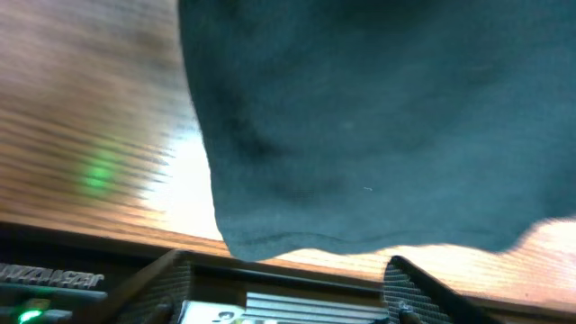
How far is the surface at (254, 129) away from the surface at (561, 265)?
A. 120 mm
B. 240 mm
B
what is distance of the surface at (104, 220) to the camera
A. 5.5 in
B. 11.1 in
A
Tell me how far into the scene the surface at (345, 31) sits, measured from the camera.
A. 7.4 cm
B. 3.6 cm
A
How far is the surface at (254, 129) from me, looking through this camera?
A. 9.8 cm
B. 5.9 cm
A
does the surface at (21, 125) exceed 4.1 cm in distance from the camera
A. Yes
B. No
A
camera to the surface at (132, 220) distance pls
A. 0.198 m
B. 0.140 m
B
